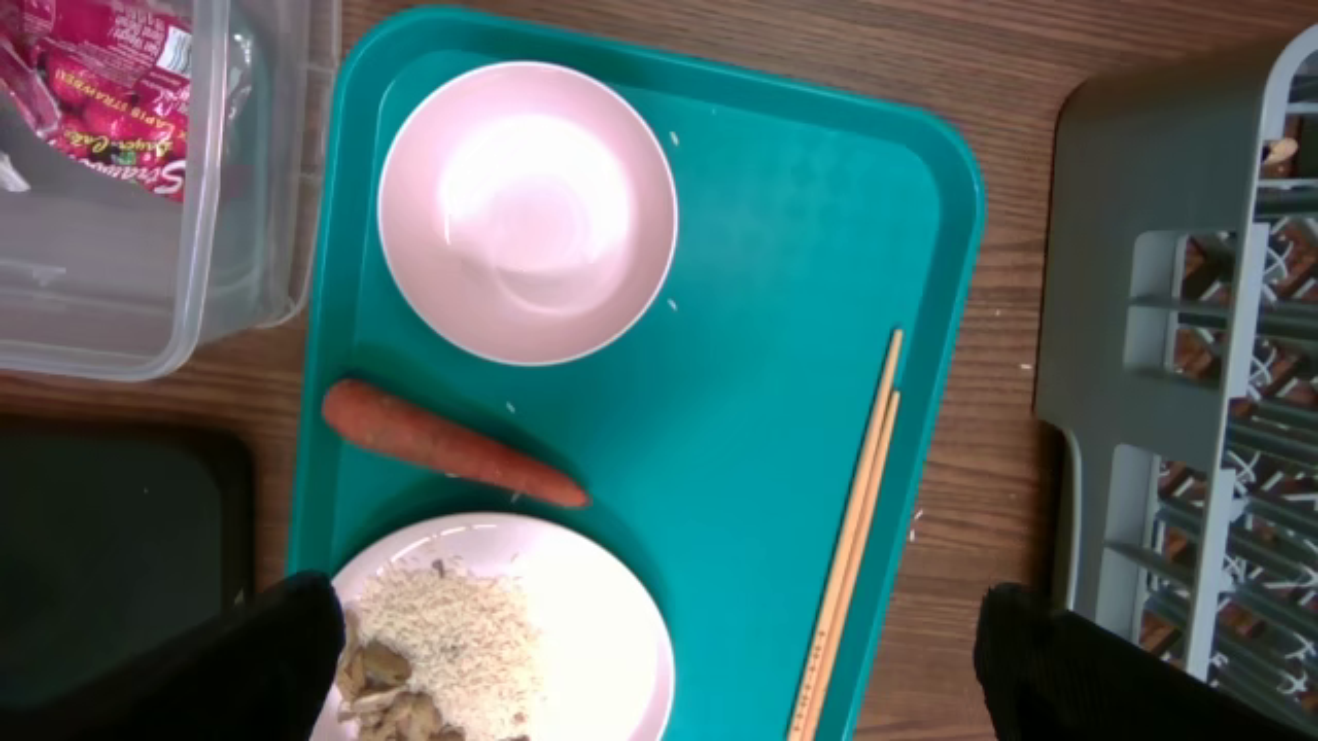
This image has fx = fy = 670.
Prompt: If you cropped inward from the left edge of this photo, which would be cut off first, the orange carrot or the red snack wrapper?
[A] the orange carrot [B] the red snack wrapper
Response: [B]

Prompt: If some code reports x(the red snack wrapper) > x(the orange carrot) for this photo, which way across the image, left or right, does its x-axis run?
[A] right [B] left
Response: [B]

